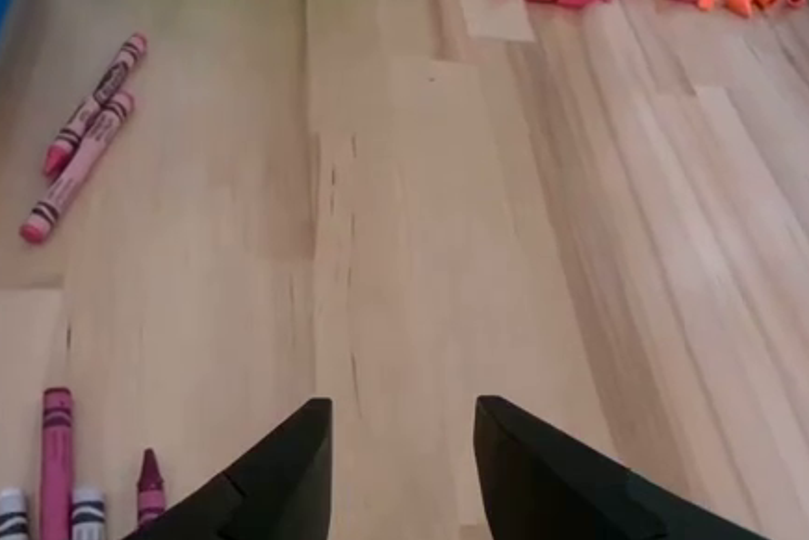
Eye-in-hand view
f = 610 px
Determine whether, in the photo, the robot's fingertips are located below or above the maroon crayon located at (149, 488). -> Above
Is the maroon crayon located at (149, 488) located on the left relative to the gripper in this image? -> Yes
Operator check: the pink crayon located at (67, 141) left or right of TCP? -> Left
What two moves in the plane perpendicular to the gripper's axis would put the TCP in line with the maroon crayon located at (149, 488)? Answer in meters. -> Left: 0.073 metres; down: 0.058 metres
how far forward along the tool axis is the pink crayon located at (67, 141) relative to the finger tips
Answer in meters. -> 0.155 metres
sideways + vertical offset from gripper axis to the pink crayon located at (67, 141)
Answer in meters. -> Left: 0.126 metres; up: 0.036 metres
